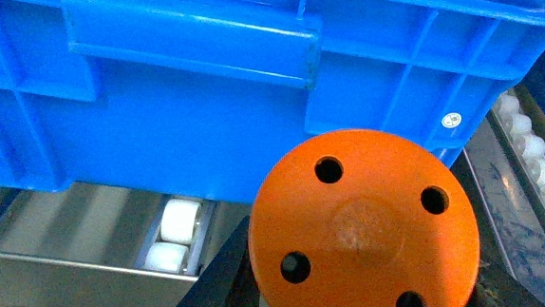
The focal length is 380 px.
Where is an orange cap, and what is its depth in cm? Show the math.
Pixel: (365, 244)
Edge pixels: (248, 245), (479, 245)
Size in pixels = 479 − 248 = 231 px
Physical size ≈ 4.4 cm
Distance = focal length × physical size ÷ size in pixels = 380 × 4.4 ÷ 231 = 7.2 cm
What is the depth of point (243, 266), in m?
0.074
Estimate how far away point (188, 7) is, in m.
0.140
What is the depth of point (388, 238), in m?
0.070
